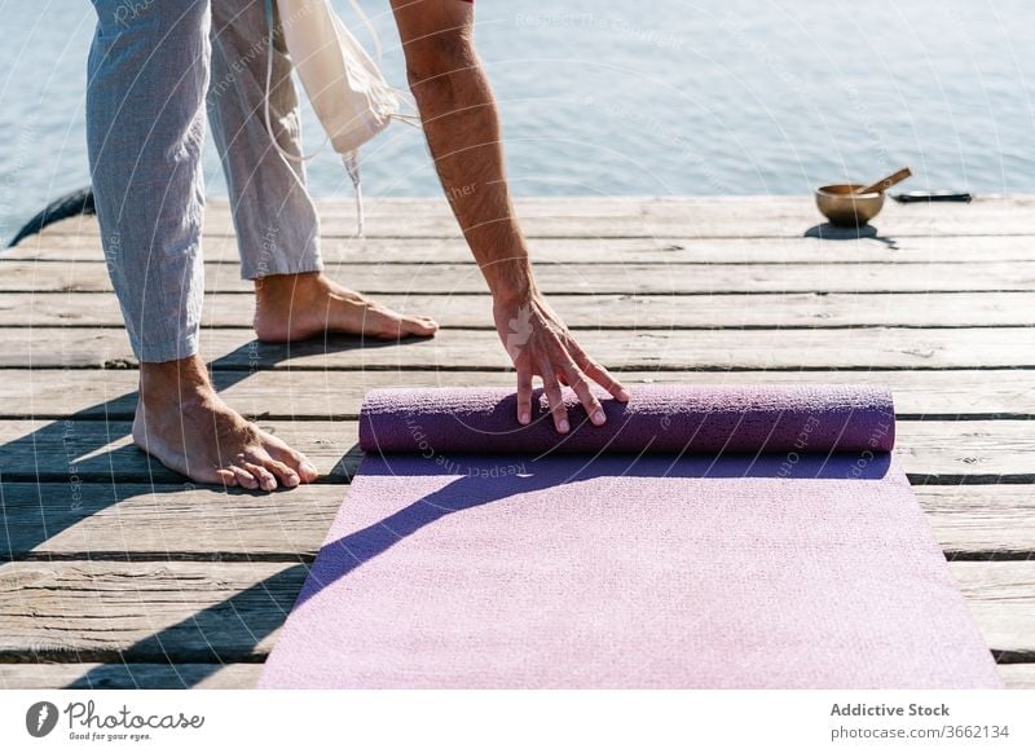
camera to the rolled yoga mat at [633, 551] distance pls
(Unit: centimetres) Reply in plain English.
In camera coordinates, the rolled yoga mat at [633, 551] has a depth of 187.4 centimetres.
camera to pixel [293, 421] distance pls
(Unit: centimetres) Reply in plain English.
In camera coordinates, pixel [293, 421] has a depth of 224.5 centimetres.
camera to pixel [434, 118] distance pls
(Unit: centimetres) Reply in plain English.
In camera coordinates, pixel [434, 118] has a depth of 203.7 centimetres.
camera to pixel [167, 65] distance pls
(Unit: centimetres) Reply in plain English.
In camera coordinates, pixel [167, 65] has a depth of 201.3 centimetres.
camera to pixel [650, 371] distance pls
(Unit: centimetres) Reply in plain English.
In camera coordinates, pixel [650, 371] has a depth of 234.8 centimetres.
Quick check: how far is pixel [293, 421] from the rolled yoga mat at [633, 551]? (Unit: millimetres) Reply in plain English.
The 3D distance between pixel [293, 421] and the rolled yoga mat at [633, 551] comes to 540 millimetres.
